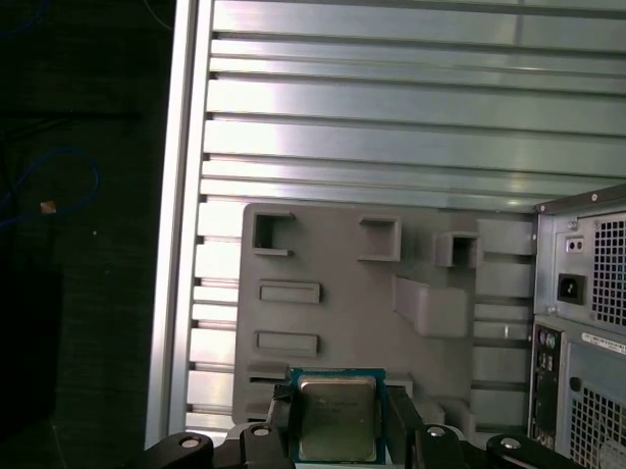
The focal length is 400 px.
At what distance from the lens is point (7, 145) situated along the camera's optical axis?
127.6 centimetres

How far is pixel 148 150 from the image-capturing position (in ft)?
4.14

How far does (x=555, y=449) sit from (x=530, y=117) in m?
0.29

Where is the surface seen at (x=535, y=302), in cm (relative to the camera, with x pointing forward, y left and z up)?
(36.1, -20.3, -6.2)

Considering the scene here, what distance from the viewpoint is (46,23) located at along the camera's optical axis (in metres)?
1.31

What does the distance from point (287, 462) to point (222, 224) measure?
31.5 cm

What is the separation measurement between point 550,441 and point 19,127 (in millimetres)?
1501

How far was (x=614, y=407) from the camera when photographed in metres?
0.26

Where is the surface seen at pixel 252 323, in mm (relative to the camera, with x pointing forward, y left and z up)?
(371, 56, -82)

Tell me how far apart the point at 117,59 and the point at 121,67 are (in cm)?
3.1

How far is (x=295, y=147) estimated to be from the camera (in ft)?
1.27

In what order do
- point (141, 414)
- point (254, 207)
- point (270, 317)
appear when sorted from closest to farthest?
point (254, 207) < point (270, 317) < point (141, 414)

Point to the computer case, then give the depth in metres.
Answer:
[592,330], 0.289 metres

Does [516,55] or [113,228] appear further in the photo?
[113,228]

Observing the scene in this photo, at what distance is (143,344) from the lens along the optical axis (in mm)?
1225

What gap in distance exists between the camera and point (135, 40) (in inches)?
50.68

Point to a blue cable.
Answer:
(97, 180)

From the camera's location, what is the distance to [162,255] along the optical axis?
38.3cm

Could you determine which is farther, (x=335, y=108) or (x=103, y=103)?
(x=103, y=103)
